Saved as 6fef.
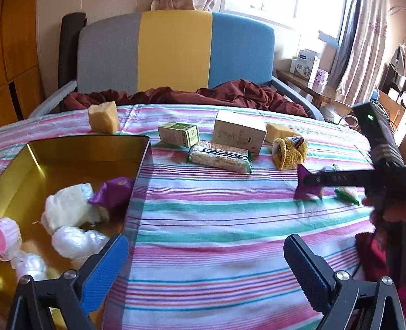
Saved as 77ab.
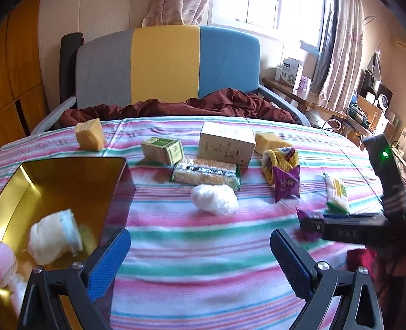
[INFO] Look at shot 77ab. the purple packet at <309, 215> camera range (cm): 19
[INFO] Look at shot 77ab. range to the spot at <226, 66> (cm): 84
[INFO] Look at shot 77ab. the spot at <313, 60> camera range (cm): 111
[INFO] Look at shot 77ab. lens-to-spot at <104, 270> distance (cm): 6
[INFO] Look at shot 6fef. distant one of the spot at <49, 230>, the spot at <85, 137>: spot at <85, 137>
